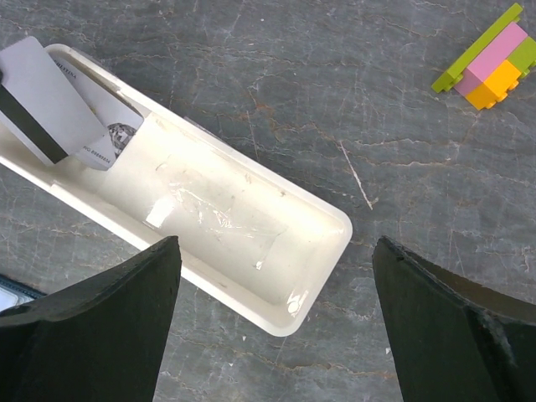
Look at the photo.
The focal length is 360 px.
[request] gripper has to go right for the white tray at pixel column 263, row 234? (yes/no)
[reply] No.
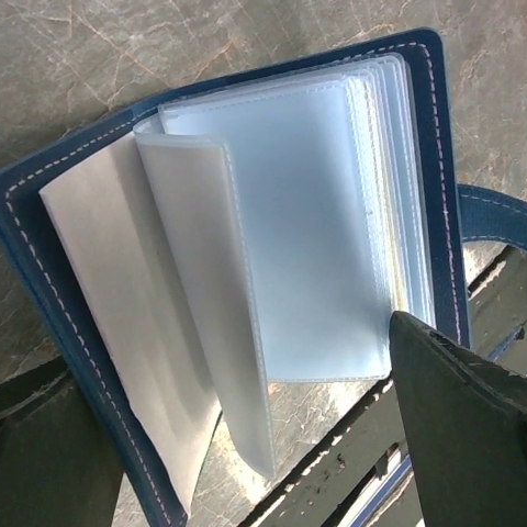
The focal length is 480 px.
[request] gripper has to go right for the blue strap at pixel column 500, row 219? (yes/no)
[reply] Yes.
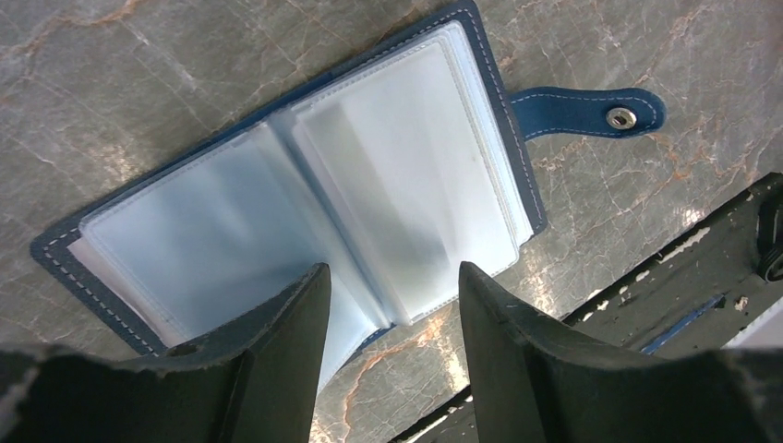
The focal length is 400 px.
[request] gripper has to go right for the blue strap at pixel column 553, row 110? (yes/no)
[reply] Yes.
